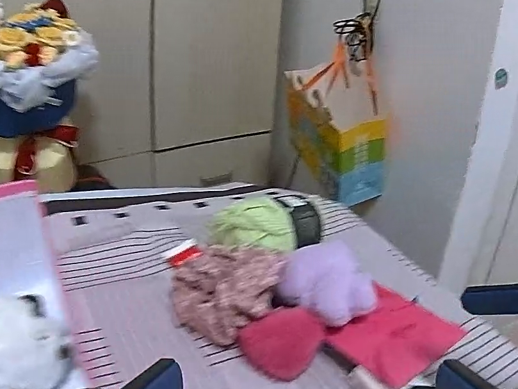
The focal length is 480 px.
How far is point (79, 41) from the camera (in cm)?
69.0
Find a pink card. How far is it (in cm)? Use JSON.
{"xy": [397, 340], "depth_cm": 37.6}
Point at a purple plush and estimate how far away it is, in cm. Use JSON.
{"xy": [323, 279], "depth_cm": 39.3}
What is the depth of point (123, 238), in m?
0.51
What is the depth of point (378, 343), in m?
0.38
